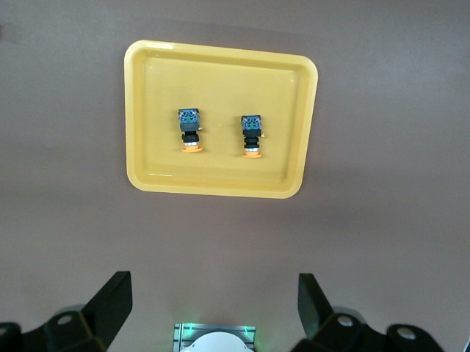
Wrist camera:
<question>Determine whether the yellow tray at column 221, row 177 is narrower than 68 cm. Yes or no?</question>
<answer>yes</answer>
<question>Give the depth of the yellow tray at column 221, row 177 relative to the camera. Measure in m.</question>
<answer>0.568</answer>
